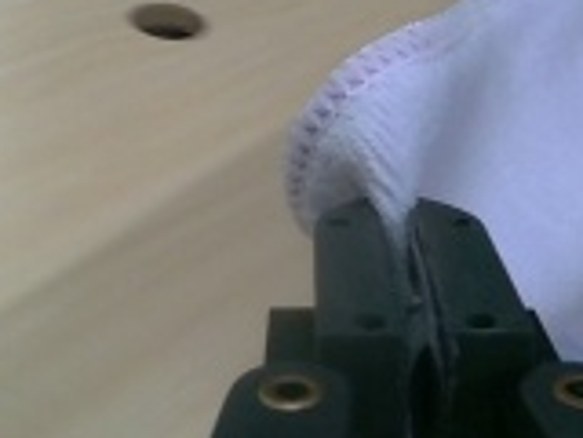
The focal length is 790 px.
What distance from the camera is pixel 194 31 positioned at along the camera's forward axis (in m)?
0.508

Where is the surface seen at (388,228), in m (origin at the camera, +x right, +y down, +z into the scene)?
(0.014, 0.001, 0.112)

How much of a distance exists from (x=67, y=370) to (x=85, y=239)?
0.071 meters

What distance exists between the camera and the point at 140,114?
1.393ft

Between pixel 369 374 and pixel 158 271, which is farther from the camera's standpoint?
pixel 158 271

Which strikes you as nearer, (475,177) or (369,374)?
(369,374)

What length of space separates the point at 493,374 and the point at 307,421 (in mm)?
21

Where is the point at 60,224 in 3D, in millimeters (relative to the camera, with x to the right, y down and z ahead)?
(-102, 2, 352)

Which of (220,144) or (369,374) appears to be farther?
(220,144)

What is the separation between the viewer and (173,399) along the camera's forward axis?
295 millimetres

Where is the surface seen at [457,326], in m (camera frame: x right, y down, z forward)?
(0.017, 0.011, 0.078)

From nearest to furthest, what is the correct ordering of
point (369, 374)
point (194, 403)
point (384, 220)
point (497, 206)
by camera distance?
point (369, 374) < point (384, 220) < point (497, 206) < point (194, 403)

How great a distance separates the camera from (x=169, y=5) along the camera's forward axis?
0.525 m

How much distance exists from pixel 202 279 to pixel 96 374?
0.066 metres

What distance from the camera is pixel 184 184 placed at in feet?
1.273

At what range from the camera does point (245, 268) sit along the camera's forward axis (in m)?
0.353

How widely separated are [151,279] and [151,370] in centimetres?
4.8

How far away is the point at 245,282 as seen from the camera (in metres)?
0.347

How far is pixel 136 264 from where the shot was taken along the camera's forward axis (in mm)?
342

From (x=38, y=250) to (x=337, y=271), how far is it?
0.883ft

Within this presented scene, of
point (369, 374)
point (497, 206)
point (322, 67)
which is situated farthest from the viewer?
point (322, 67)

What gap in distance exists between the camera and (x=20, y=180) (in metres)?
0.367

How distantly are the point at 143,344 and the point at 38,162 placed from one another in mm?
121
